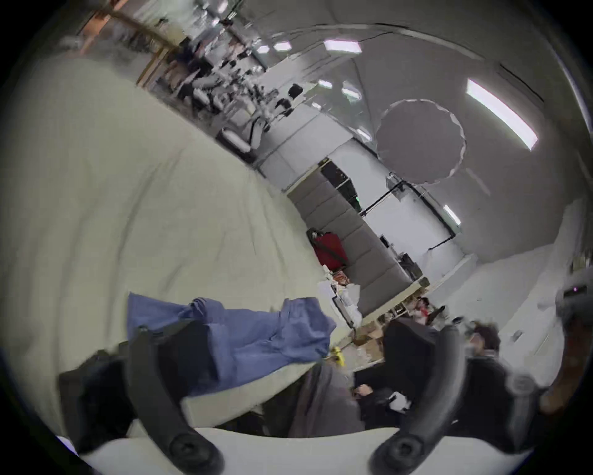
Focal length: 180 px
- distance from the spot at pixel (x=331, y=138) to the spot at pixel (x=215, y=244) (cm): 310
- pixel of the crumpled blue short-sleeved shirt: (x=256, y=336)
